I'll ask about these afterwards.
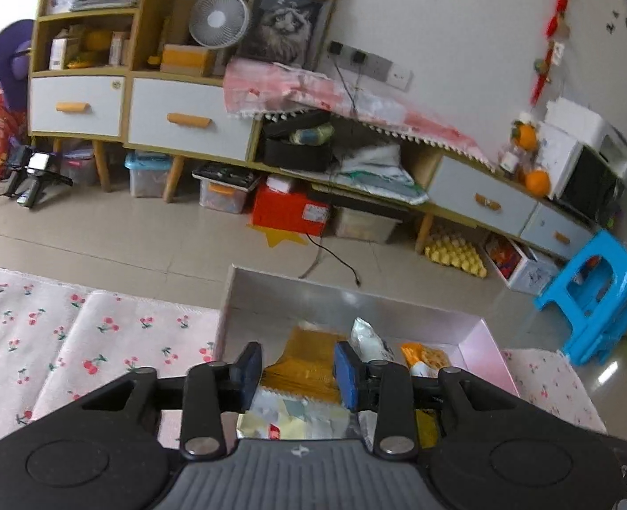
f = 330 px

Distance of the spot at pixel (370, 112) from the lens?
0.857 m
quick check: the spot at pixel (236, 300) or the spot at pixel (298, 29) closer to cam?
The spot at pixel (236, 300)
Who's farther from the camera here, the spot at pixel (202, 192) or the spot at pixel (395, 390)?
The spot at pixel (202, 192)
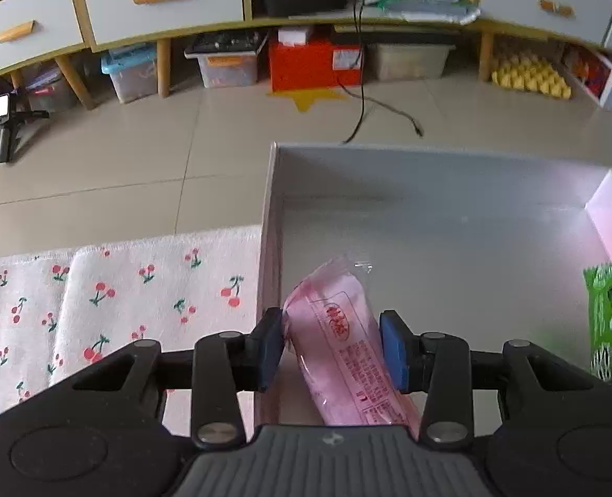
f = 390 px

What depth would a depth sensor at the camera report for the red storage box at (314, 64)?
0.857 m
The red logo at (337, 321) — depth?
0.145 m
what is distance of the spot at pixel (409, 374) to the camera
0.100 m
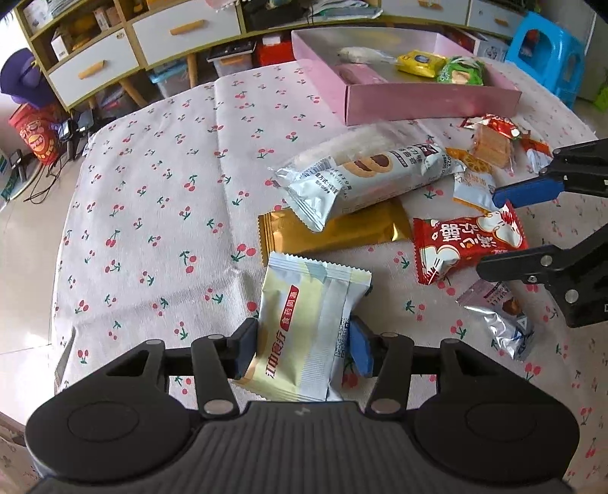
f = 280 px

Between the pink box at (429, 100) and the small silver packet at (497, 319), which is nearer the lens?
The small silver packet
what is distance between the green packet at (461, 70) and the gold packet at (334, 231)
0.275 m
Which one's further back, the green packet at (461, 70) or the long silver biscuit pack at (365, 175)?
The green packet
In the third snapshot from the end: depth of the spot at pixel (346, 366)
0.114 m
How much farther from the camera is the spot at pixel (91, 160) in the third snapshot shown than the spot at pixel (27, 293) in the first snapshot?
0.072 m
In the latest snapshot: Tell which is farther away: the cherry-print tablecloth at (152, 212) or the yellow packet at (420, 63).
The yellow packet
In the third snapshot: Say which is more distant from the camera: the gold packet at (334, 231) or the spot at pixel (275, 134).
The spot at pixel (275, 134)
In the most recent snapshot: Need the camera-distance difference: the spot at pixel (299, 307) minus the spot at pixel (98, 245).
-0.058 m
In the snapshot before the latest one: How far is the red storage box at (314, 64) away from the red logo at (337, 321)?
0.850 m
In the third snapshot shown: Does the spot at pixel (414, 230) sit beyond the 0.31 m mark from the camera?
No
